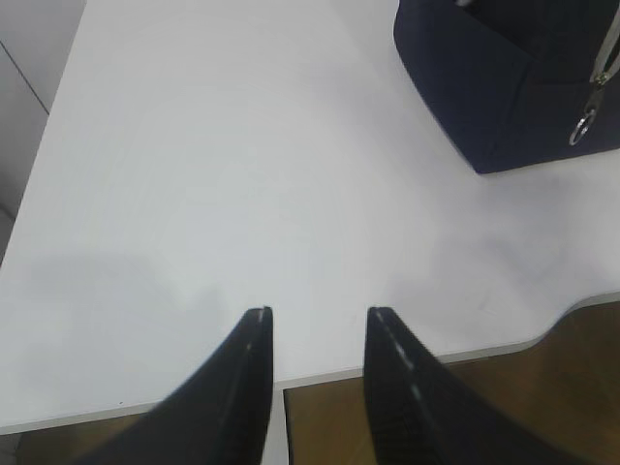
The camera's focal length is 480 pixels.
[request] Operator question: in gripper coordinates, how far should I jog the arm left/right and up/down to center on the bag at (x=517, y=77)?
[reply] In the gripper frame, pointing the fingers straight at the bag at (x=517, y=77) calls for a shift of 14.4 cm to the right and 4.2 cm up.
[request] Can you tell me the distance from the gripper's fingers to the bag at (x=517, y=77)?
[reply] The bag is located 29.5 cm from the end effector's fingertips.
